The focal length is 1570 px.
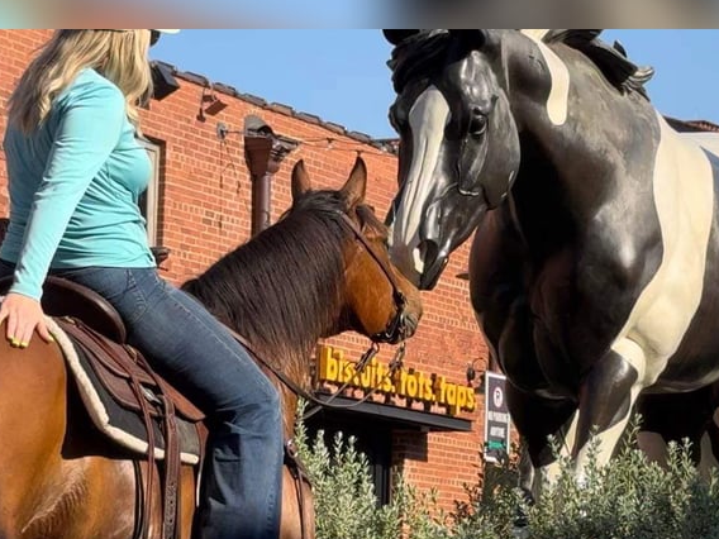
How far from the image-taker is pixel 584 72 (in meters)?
4.88

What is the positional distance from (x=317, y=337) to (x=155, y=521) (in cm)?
98

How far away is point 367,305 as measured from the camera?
4.50 m

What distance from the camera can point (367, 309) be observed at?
14.8ft

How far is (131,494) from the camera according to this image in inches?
135

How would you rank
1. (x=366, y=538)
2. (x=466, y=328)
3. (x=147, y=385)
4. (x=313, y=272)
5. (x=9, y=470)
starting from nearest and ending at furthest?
1. (x=9, y=470)
2. (x=147, y=385)
3. (x=313, y=272)
4. (x=366, y=538)
5. (x=466, y=328)

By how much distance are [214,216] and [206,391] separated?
697 inches

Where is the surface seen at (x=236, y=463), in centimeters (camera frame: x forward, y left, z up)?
(374, 29, -46)

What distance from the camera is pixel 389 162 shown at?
914 inches

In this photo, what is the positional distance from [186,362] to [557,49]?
69.4 inches

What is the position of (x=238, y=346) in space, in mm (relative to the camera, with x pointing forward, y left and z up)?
(3869, 298, -189)

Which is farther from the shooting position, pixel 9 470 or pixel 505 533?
pixel 505 533

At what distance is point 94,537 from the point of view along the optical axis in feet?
10.9

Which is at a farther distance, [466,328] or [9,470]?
[466,328]

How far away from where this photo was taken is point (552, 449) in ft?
16.0

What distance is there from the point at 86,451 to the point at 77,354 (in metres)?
0.21

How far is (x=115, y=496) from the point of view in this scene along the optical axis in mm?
3388

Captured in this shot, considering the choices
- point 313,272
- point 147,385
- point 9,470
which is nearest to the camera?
point 9,470

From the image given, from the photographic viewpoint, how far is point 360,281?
444cm

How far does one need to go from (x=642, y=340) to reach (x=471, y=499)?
48.6 inches

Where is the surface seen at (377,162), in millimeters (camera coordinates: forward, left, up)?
(23054, -270, 1571)

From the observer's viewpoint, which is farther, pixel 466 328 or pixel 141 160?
pixel 466 328

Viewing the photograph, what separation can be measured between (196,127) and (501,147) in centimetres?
1692
